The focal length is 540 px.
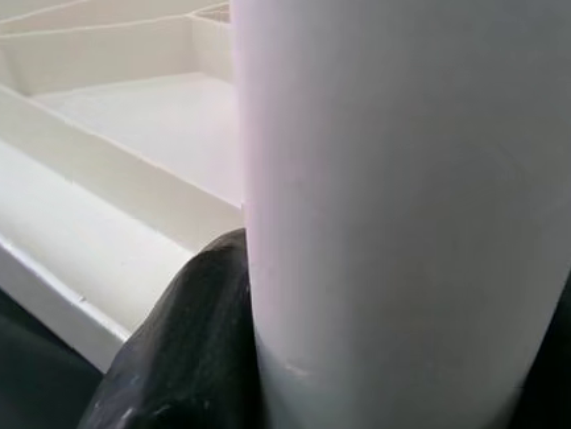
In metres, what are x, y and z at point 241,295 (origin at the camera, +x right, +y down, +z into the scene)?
(-0.005, 0.010, 0.066)

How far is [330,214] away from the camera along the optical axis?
5.1 cm

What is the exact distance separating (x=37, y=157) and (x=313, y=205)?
201 mm

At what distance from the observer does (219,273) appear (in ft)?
0.23

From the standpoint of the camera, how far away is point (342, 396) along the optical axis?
5.8 centimetres

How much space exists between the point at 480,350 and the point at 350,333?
0.53 inches

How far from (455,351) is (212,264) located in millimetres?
33

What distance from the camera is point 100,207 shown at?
19.7 centimetres

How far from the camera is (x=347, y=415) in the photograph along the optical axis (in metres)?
0.06

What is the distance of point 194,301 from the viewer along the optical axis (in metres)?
0.07

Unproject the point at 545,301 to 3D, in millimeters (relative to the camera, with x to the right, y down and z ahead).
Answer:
(27, 9, 54)

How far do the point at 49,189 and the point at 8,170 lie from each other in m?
0.03

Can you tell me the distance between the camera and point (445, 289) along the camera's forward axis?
0.165 ft

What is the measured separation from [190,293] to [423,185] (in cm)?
3.3

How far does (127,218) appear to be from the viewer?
191 mm

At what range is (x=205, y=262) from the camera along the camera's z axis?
7.2 centimetres

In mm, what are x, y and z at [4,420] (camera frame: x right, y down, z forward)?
(-78, 57, 157)
